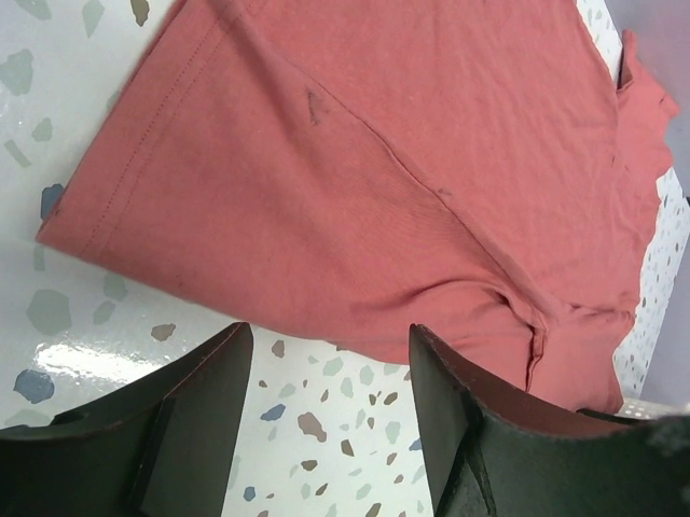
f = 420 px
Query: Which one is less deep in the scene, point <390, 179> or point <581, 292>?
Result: Point <390, 179> is in front.
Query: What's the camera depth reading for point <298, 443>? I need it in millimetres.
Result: Somewhere near 263 mm.
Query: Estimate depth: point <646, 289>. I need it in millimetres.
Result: It's about 643 mm away.
